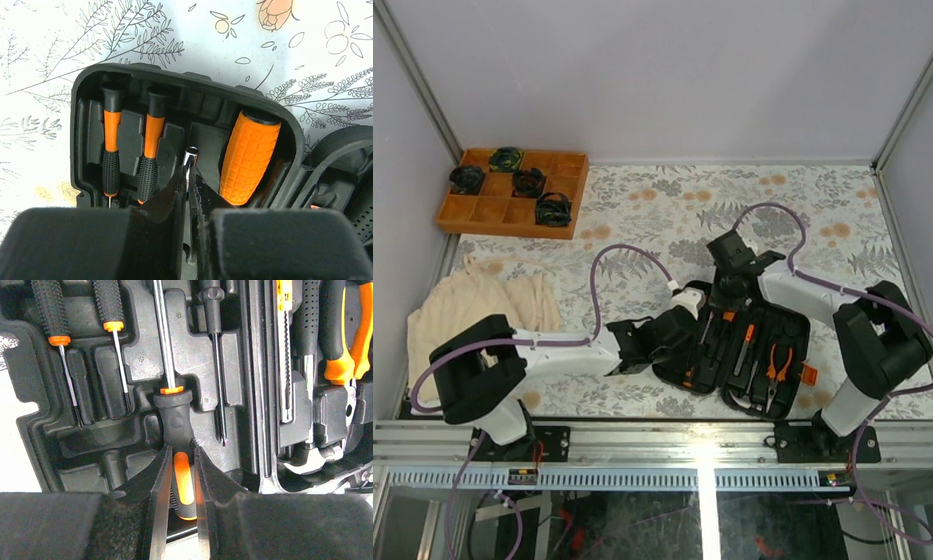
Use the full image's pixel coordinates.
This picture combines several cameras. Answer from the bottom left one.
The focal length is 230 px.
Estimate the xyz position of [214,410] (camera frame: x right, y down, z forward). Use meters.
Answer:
(0.019, -0.009, 0.167)

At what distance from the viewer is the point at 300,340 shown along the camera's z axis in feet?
0.591

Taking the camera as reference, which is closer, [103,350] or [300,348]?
[103,350]

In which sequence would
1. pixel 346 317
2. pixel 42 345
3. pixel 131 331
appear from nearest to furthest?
pixel 42 345, pixel 131 331, pixel 346 317

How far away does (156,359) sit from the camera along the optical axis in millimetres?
138

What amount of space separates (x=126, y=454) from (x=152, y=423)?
26 mm

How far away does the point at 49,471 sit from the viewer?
12.5 centimetres

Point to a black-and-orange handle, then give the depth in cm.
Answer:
(175, 417), 14.2 cm

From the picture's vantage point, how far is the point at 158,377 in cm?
14.1

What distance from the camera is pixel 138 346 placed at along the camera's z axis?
13.3cm

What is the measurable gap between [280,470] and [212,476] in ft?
0.413

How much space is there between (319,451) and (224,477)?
0.158 meters

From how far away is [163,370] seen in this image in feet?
0.461

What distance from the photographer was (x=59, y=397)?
0.121 m

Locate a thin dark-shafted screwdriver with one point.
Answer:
(217, 367)

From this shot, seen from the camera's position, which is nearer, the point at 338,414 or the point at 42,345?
the point at 42,345

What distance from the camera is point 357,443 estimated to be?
0.780ft

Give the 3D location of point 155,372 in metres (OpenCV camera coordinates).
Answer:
(-0.020, -0.031, 0.139)

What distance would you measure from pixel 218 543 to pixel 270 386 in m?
0.133
